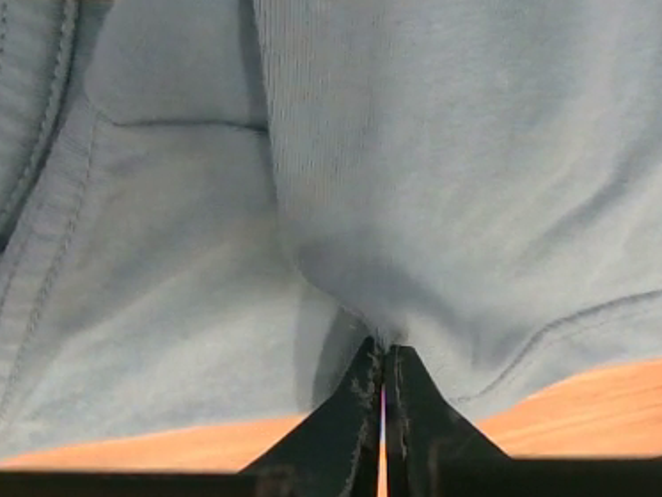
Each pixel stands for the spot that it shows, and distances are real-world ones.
What's the straight distance from the spot at <265, 167> over to the spot at <401, 320>?
Answer:
About 55 mm
Taking the spot at <299, 439> as the reference, how far behind it is the spot at <412, 375> in depth?
Answer:
About 26 mm
Which object lies further away from the lens, the spot at <212, 288> or the spot at <565, 435>?
Answer:
The spot at <565, 435>
